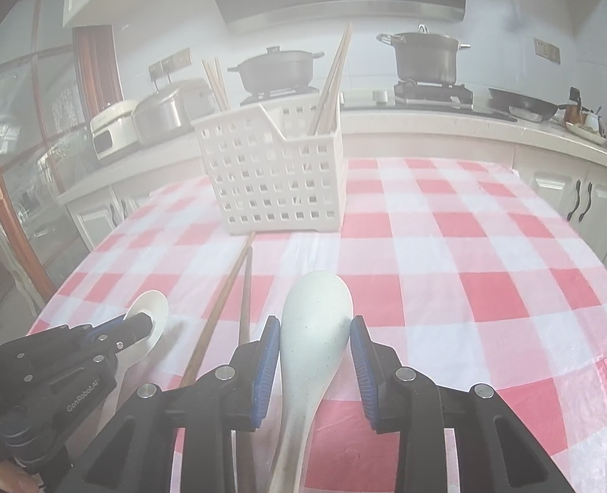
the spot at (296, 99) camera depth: 278 mm
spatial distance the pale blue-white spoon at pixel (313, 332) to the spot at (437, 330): 102 mm
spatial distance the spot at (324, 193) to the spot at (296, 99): 127 mm
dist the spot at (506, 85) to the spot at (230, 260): 1269 mm
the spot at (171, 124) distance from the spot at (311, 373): 910 mm
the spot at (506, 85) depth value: 713 mm
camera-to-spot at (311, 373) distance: 112 mm
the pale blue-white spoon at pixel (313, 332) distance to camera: 121 mm
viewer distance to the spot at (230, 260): 277 mm
